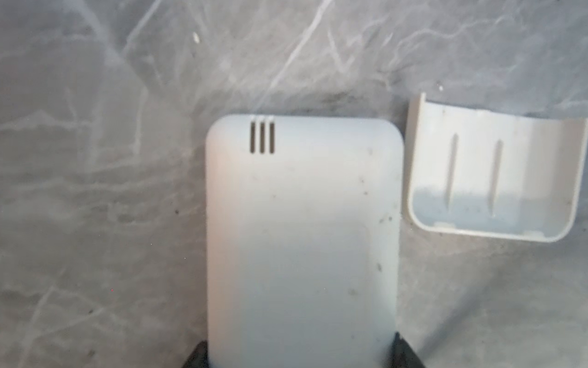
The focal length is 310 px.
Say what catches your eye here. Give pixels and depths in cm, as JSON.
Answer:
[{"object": "loose battery cover", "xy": [494, 178], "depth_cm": 10.2}, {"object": "white remote", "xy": [303, 268], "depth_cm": 8.0}]

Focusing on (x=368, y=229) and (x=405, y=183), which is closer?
(x=368, y=229)

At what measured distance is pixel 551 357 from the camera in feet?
0.368

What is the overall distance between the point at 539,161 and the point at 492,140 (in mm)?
19

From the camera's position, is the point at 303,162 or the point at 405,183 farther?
the point at 405,183

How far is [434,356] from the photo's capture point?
4.24 inches

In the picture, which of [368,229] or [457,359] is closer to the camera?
[368,229]

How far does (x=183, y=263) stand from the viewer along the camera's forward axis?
9.5 centimetres

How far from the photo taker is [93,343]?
3.77 inches

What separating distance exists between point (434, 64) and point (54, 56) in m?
0.113

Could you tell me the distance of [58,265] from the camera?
93 mm

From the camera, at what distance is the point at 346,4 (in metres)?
0.094

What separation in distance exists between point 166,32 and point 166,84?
0.55 inches

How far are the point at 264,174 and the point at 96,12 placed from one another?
0.215 feet

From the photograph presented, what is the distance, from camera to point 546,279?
109 millimetres

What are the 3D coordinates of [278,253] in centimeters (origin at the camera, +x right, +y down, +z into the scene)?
(-0.4, 1.6, 7.9)

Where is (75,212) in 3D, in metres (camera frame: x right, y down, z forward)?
(-0.063, 0.008, 0.092)

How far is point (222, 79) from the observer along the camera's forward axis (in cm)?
9.3
